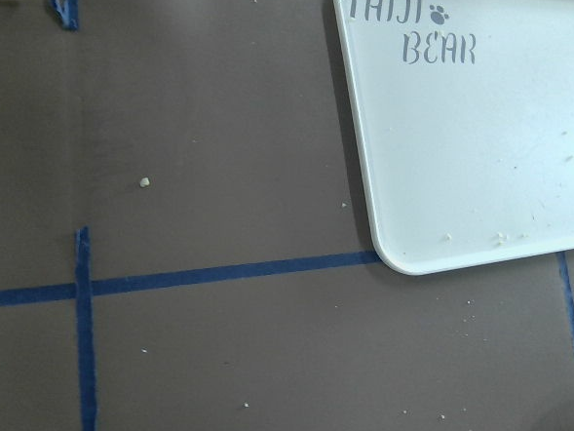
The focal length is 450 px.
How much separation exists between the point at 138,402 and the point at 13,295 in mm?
99

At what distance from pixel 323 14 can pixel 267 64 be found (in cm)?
7.1

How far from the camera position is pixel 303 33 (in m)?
0.37

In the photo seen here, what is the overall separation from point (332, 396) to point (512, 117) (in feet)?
0.98

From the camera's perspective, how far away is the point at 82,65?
0.31m

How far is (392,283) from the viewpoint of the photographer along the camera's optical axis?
0.35 metres

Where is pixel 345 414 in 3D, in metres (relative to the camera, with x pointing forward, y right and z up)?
(0.321, 0.042, -0.143)

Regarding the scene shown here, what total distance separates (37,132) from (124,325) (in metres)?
0.13

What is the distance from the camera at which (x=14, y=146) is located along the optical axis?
0.29m

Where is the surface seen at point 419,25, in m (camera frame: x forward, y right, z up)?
(0.404, 0.118, 0.169)

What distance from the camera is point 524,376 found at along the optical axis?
374mm

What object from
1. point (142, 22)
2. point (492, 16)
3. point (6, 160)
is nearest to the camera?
point (6, 160)

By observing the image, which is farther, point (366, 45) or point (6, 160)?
point (366, 45)

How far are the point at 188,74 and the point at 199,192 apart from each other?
8.7 centimetres

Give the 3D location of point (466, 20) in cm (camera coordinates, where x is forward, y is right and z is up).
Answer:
(42.2, 16.7, 18.1)

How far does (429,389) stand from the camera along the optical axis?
0.34 m

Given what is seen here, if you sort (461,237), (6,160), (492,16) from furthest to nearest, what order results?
1. (492,16)
2. (461,237)
3. (6,160)

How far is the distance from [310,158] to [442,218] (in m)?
0.12

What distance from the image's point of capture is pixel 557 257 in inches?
16.06

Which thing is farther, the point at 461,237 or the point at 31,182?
the point at 461,237

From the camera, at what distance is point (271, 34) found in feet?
1.17

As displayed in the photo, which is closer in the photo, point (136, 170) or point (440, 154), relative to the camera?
point (136, 170)

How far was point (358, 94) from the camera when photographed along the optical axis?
370 millimetres
